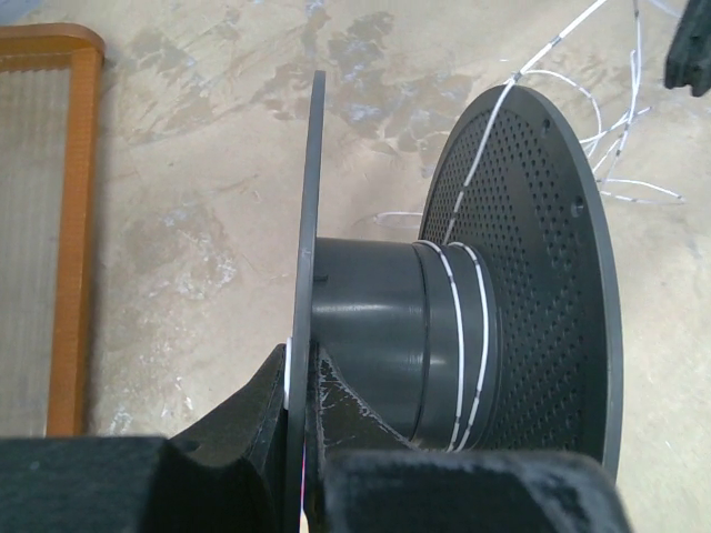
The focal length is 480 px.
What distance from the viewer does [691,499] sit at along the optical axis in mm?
329

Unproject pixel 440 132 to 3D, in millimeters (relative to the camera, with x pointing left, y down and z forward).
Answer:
(-65, -103, 372)

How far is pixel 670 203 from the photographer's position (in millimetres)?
365

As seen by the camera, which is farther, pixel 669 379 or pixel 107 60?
pixel 107 60

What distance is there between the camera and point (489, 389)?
0.507 ft

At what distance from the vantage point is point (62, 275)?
324 millimetres

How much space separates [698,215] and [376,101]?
254 mm

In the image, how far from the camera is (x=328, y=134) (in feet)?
1.22

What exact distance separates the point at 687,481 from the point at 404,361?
0.29 m

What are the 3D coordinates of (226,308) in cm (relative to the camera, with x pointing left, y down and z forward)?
(9.5, 3.1, 34.6)

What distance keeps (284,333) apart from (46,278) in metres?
0.19

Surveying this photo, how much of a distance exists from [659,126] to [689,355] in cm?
17.3

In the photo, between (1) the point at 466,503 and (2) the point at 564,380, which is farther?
(2) the point at 564,380

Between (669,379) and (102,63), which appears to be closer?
(669,379)

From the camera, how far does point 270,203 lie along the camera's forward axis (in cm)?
36.0

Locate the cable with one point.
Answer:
[460,334]

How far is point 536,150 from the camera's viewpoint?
0.469ft

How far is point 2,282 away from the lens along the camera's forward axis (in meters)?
0.34
